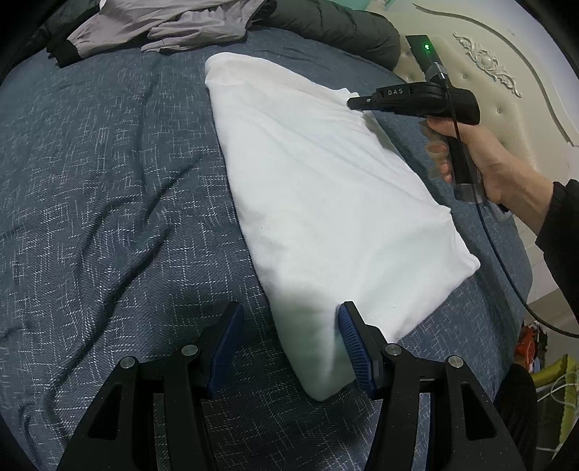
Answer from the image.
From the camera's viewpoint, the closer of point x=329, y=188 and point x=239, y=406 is point x=239, y=406.
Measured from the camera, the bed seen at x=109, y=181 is 109 mm away.
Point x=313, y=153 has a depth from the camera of 176 mm.
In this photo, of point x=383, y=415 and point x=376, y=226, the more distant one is point x=376, y=226.
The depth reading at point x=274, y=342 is 121 mm.
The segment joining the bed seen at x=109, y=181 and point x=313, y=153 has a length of 160 mm.
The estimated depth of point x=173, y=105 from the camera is 160 mm.
